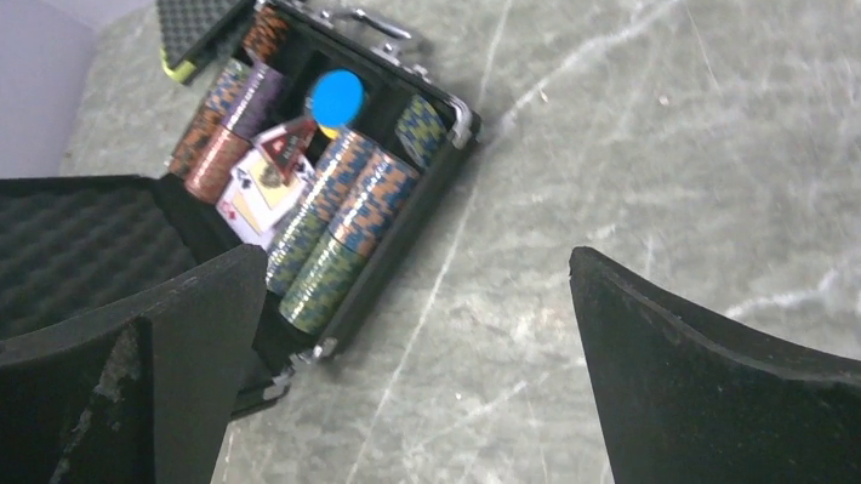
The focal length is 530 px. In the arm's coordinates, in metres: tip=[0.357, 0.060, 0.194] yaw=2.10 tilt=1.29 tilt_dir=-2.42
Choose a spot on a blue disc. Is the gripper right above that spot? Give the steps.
Blue disc: at (337, 92)
Going straight down, the gripper lands at: (608, 323)
Error right in the image ≈ -0.190 m
Error up in the image ≈ 0.194 m
Image right, in the arm's axes = (cos(yaw), sin(yaw)) = (cos(2.10), sin(2.10)) = (-0.505, 0.863)
Image up, in the arm's axes = (-sin(yaw), cos(yaw)) = (-0.863, -0.505)
Move = error right × image right + error up × image up = -0.190 × (-0.505, 0.863) + 0.194 × (-0.863, -0.505) = (-0.071, -0.262) m
Target = tip + move = (0.357, 0.060) + (-0.071, -0.262) = (0.286, -0.202) m
Length of the move = √((-0.071)² + (-0.262)²) = 0.271 m
Lined up (within 0.02 m)? 0.271 ≥ 0.02, so no
